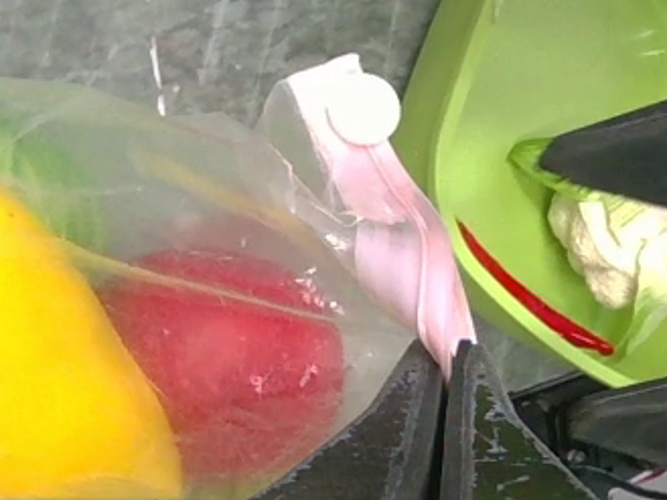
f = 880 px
Is pixel (412, 432) farther from the camera than pixel (631, 324), or is it the other way around?
Answer:
Pixel (631, 324)
closest to cam between pixel (418, 488) and pixel (643, 300)?
Answer:
Pixel (418, 488)
ok so pixel (219, 65) and pixel (436, 434), which one is further away from the camera in this shot
Answer:
Pixel (219, 65)
depth of pixel (503, 191)
Answer:
55.0 cm
Report the point-to-point distance between pixel (418, 488) and pixel (631, 324).
Answer:
48.9 cm
